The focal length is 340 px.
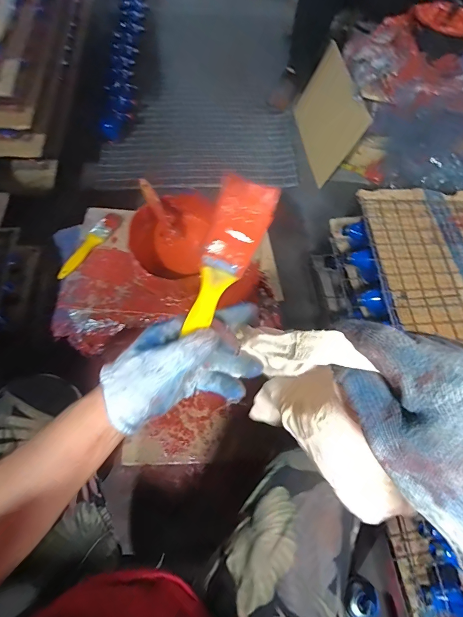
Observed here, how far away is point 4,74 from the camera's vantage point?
82.8cm

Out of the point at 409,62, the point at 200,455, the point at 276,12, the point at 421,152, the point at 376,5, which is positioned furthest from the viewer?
the point at 276,12

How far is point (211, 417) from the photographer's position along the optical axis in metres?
0.837

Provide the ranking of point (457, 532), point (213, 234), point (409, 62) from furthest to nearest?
point (409, 62) > point (213, 234) > point (457, 532)

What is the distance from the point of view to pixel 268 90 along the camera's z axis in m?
1.554

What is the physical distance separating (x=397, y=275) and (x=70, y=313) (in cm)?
64.0

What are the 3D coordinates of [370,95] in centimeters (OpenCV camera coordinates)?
(40.4, -62.0, 100.3)

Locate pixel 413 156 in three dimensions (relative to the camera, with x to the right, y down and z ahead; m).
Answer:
(0.616, -0.514, 1.166)

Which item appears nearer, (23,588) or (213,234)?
(213,234)

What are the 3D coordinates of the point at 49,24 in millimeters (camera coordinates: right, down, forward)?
(-530, -827, 1003)

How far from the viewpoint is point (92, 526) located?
1.418 feet

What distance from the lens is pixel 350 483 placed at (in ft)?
1.032

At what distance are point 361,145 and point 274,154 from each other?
1.014 ft

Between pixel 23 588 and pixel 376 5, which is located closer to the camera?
pixel 23 588

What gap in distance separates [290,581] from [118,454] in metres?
0.537

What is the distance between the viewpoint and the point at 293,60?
4.459 feet

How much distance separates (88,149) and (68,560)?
123.2 cm

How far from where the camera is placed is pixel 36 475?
28.2cm

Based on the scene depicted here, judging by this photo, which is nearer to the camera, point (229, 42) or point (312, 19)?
point (312, 19)

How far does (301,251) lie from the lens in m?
1.120

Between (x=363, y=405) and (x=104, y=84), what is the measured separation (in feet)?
5.049

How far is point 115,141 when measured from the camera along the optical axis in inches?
51.26

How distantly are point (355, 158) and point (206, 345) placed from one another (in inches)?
48.77
